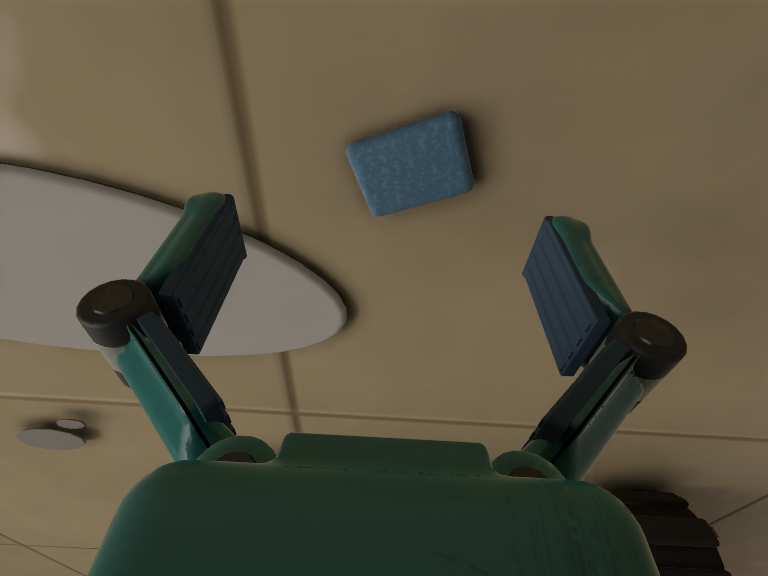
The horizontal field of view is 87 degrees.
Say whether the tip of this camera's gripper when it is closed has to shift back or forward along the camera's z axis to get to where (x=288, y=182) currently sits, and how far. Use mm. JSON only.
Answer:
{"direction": "forward", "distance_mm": 57}

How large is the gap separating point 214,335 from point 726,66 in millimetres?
284

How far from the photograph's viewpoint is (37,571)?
828 mm

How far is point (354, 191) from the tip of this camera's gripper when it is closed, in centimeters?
6.7

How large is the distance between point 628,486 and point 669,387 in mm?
198

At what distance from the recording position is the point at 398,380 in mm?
306

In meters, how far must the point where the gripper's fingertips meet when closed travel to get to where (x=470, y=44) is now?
0.08

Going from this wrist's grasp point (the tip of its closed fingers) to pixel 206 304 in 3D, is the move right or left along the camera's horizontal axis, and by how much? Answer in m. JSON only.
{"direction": "left", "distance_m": 0.050}

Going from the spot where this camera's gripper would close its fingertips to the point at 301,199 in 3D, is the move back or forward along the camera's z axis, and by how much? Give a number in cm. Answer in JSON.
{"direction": "forward", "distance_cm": 6.3}

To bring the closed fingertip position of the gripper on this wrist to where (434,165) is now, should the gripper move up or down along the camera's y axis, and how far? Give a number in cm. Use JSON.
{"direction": "up", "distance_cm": 3.5}

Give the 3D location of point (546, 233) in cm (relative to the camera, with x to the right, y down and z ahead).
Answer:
(5.0, -1.7, 12.4)

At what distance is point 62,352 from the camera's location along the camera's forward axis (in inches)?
11.52

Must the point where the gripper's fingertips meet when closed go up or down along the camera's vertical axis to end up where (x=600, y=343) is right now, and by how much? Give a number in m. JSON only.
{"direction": "down", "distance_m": 0.032}

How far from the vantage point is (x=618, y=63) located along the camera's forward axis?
153 millimetres

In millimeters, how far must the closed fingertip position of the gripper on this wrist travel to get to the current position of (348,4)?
83

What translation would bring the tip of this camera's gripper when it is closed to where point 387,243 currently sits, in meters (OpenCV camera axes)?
(0.001, -0.006, 0.080)

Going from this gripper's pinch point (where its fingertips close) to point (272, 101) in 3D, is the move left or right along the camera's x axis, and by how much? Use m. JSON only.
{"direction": "left", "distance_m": 0.047}

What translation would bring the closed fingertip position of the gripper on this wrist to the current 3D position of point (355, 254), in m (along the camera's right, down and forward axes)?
(-0.017, 0.000, 0.086)

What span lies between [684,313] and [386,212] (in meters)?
0.20

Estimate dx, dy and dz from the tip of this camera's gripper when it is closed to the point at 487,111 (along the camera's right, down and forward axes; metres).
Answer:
(0.041, -0.054, 0.031)
